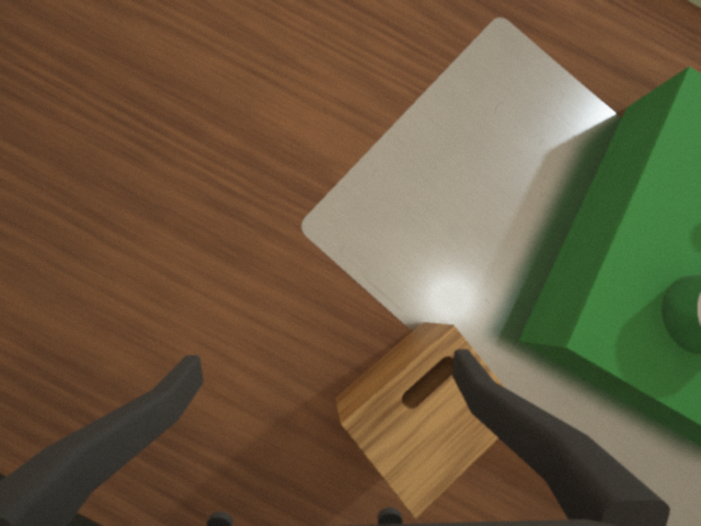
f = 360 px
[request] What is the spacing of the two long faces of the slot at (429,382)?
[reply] Around 0.4in.
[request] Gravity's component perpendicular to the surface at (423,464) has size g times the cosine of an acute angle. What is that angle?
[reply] Around 0 deg.
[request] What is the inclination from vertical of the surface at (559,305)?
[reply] Around 0 deg.
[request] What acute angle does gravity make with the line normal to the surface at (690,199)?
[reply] Around 0 deg.
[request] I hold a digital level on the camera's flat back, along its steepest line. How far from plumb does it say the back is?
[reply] Around 81 deg.
